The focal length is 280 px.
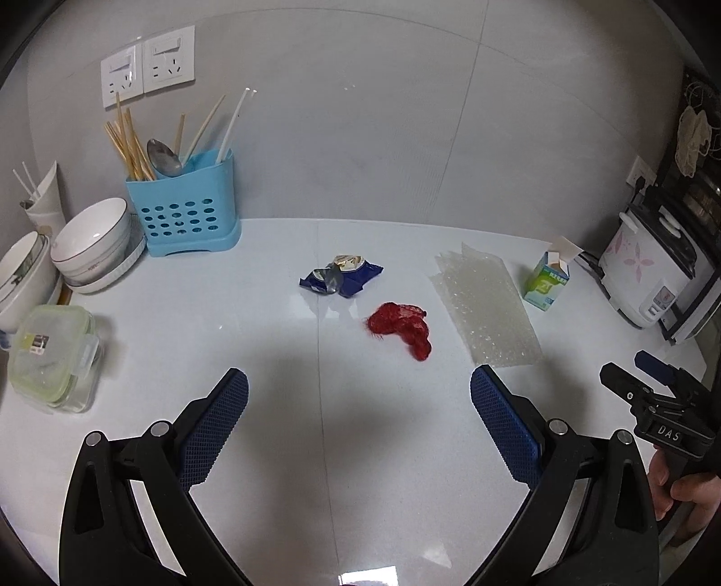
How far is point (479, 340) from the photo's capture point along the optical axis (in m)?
0.32

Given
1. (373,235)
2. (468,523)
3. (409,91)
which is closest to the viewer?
(468,523)

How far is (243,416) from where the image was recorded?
0.23 m

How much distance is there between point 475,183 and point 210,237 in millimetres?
434

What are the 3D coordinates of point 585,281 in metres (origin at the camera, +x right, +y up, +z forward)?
(0.507, 0.033, 0.464)

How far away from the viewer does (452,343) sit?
0.32m

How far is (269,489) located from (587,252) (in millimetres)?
830

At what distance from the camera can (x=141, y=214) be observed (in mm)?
290

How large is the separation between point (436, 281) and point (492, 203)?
21.5 cm

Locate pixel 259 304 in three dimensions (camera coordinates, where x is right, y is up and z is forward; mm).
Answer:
(-117, -10, 316)

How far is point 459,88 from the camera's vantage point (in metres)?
0.29

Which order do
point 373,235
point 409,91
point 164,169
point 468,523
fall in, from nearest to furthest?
point 468,523 < point 164,169 < point 409,91 < point 373,235

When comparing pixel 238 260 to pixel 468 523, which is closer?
pixel 468 523

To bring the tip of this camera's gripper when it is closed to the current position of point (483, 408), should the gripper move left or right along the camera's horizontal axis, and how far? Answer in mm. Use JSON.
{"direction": "right", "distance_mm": 49}

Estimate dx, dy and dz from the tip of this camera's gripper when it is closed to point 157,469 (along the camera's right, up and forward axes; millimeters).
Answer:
(-51, -9, -84)

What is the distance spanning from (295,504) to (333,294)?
0.790ft

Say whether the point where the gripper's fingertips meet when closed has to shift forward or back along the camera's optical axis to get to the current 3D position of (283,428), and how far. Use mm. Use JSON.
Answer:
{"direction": "forward", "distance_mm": 96}

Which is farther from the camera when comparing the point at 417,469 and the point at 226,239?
the point at 226,239

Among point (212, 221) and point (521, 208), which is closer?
point (212, 221)

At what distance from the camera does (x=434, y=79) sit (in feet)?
0.93

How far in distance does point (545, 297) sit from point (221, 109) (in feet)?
1.80

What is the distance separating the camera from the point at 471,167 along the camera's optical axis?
39.6 centimetres

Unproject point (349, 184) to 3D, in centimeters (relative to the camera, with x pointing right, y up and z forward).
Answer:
(-1.4, 17.3, 40.6)

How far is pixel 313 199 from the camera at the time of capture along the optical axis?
0.42 metres

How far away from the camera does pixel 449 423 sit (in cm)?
24.7

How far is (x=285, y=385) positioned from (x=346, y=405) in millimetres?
62

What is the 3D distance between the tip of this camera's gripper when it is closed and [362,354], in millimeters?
163
